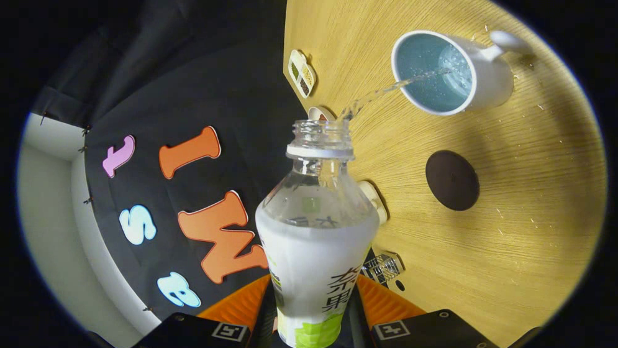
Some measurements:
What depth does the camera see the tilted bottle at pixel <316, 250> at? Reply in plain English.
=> 75 millimeters or so.
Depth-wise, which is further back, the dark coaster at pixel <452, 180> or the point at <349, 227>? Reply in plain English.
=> The more distant is the dark coaster at pixel <452, 180>.
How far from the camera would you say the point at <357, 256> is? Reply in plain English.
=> Somewhere near 84 millimeters.
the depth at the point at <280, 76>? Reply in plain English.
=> Maybe 824 millimeters.
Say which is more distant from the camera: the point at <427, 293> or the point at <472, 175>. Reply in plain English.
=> The point at <427, 293>.
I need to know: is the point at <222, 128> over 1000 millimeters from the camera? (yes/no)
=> No.
